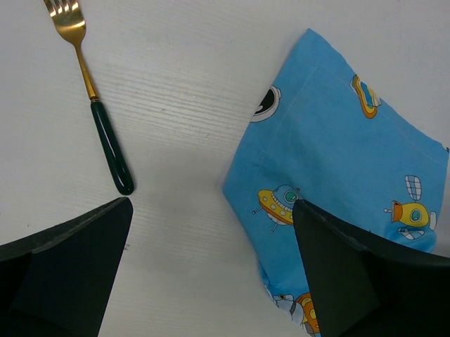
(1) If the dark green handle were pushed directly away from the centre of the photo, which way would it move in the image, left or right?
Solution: Left.
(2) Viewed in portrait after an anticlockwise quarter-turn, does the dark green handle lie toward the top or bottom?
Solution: Bottom.
